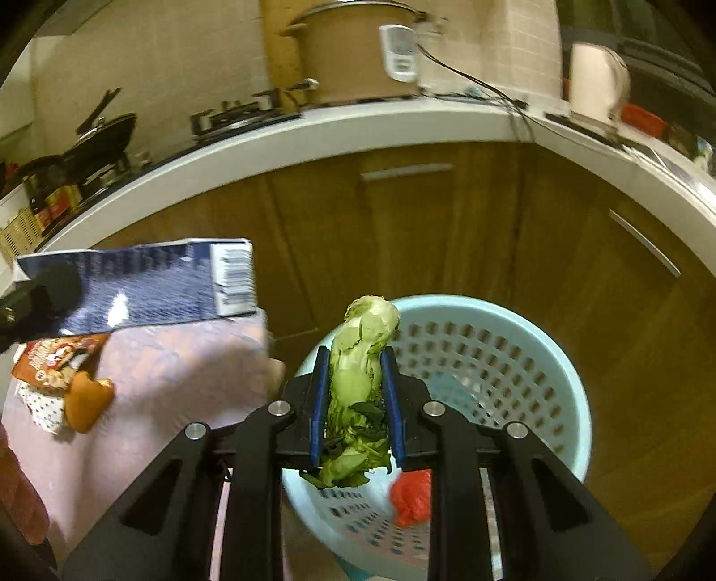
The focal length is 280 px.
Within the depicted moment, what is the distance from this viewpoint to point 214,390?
17.8 cm

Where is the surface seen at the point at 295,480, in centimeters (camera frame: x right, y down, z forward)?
(-4.5, 14.0, 16.5)

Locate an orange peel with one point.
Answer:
(87, 398)

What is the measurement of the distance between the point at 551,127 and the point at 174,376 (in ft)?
1.86

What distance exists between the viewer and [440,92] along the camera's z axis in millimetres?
585

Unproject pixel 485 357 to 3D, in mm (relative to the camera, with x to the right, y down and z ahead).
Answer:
(151, 79, 295)

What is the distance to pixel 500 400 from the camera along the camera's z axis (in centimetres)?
29.7

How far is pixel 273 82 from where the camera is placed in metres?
0.61

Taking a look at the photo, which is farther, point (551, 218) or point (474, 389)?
point (551, 218)

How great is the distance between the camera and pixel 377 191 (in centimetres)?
39.8

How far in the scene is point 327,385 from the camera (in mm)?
98

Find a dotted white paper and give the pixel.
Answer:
(42, 409)

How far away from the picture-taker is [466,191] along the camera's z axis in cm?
42.7

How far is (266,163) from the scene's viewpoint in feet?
1.04

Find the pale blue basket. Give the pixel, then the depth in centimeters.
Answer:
(515, 353), 25.9 centimeters

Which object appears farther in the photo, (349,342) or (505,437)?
(349,342)

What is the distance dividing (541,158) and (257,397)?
1.719ft

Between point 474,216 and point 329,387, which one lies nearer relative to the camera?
point 329,387

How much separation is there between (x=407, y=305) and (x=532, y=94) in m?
0.94

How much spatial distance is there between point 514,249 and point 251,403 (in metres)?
0.54
